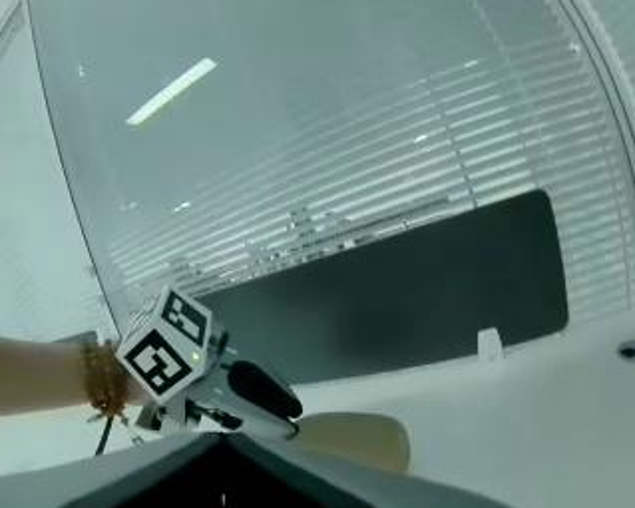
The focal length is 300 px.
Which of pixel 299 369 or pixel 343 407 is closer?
pixel 343 407

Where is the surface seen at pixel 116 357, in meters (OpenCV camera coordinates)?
(-0.189, 0.100, 0.234)

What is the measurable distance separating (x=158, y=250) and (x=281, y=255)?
0.30 metres

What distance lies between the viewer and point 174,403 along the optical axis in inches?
9.25

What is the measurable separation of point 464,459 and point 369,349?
26.1 centimetres

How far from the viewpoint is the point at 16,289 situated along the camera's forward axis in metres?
0.77

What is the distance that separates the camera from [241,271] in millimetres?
595

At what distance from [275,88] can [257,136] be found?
98mm

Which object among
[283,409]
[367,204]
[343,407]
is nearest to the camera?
[283,409]

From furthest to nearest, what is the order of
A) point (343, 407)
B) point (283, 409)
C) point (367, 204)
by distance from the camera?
point (367, 204) → point (343, 407) → point (283, 409)

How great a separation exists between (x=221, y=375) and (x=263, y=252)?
0.33 meters

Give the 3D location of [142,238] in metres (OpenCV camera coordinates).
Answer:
(-0.414, -0.045, 0.638)

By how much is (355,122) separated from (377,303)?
319 millimetres

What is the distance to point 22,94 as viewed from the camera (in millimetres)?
644

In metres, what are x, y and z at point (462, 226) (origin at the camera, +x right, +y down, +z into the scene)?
(0.235, -0.046, 0.493)

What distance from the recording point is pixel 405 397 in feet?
1.58

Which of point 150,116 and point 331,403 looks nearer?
point 331,403

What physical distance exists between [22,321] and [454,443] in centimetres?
138.8

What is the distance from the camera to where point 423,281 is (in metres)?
0.52

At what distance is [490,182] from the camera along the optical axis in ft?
1.69

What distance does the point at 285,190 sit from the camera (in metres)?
0.57

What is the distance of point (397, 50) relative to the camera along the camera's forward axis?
1.636 feet

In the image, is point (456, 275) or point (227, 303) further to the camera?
point (227, 303)
